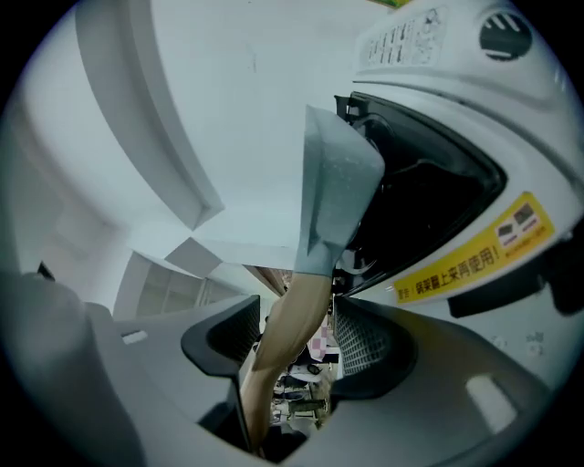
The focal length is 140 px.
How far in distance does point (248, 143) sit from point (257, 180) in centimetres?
14.5

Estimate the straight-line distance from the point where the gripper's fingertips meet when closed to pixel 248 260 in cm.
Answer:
75.5

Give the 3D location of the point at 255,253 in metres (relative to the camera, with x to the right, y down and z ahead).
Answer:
(-0.190, 0.107, 0.676)

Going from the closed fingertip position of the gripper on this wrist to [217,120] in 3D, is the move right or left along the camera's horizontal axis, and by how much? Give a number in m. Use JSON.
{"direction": "left", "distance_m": 0.220}

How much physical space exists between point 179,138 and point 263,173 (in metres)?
0.344

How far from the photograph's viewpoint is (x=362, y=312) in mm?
65

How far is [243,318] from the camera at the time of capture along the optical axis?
0.071 m

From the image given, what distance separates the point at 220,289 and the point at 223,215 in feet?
9.258

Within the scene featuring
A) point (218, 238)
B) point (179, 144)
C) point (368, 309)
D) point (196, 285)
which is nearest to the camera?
point (368, 309)

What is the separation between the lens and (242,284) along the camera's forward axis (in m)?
1.988

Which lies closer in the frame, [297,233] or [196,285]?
[297,233]

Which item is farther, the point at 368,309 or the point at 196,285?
the point at 196,285

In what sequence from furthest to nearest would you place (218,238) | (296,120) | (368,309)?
(218,238) → (296,120) → (368,309)

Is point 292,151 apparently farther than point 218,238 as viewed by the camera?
No

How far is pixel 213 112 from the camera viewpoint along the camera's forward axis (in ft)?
0.963

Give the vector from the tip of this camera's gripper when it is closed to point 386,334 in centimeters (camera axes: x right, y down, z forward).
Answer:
(4.7, -0.9, -6.2)

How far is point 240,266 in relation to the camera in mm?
1199

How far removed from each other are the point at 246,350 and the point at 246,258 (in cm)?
74.9

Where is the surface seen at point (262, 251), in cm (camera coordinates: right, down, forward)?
(-14.8, 9.2, 63.9)

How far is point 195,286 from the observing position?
2202 mm

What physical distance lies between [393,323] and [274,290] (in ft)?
8.792

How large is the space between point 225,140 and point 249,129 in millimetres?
95

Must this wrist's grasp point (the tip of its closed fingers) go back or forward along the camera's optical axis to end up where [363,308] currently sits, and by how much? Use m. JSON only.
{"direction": "back", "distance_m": 0.040}

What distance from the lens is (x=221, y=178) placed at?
0.507 meters

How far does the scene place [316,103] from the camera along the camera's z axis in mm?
268

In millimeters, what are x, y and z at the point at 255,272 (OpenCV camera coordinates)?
(-430, 450, 1474)

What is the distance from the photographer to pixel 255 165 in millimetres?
449
